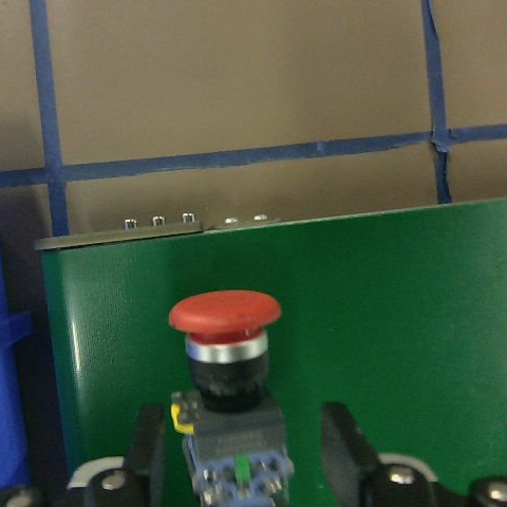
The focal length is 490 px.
<question>For the red button at column 222, row 312, give the up-or-down offset from the gripper's boresight in the wrist image.</question>
<answer>Up: 3 cm</answer>
